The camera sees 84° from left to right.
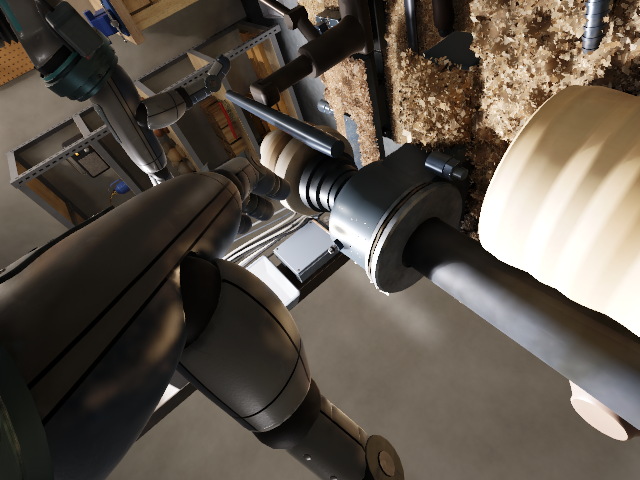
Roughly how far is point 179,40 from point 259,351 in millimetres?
2831

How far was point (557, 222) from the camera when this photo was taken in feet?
0.59

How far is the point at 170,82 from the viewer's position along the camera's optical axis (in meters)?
2.48

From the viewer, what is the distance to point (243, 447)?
1891 mm

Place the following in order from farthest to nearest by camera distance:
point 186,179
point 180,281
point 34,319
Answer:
point 186,179 > point 180,281 > point 34,319

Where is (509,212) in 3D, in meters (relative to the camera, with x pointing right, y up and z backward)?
(0.106, 0.015, -0.199)

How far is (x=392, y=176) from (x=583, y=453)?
6.113ft

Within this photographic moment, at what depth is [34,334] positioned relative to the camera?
0.170ft

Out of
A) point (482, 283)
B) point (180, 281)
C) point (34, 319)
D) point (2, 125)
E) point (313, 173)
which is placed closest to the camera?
point (34, 319)

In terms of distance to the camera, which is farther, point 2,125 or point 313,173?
point 2,125

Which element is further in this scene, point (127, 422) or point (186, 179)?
point (186, 179)

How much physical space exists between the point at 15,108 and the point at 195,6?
1255mm

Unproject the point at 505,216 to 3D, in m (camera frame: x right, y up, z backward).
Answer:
(0.105, 0.013, -0.201)

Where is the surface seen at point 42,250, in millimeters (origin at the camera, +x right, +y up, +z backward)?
(-55, -2, -70)

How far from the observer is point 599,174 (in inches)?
6.57

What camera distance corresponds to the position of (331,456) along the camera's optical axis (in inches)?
3.94

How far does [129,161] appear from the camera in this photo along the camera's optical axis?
2.58 m

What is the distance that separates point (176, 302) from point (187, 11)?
2.84 m

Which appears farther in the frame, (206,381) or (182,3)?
(182,3)

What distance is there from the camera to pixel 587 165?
17.0 centimetres

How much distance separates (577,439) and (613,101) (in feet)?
6.34

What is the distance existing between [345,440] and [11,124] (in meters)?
2.78

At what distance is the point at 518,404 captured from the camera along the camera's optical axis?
1.69 metres
